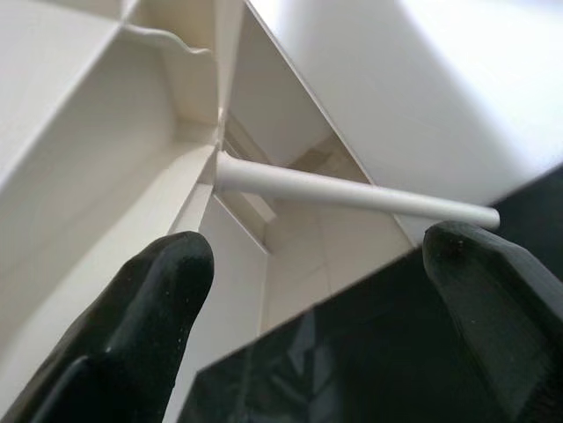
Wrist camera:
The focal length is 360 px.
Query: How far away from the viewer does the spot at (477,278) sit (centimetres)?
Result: 7.7 centimetres or so.
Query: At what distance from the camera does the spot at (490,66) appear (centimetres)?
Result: 46.9 centimetres.
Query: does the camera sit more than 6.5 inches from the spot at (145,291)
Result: no
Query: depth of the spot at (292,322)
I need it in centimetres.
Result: Its depth is about 64.9 centimetres.
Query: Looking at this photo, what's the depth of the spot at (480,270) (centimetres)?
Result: The camera is 7.6 centimetres from the spot at (480,270).
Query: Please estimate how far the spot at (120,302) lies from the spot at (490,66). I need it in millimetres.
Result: Roughly 546 millimetres in a straight line.
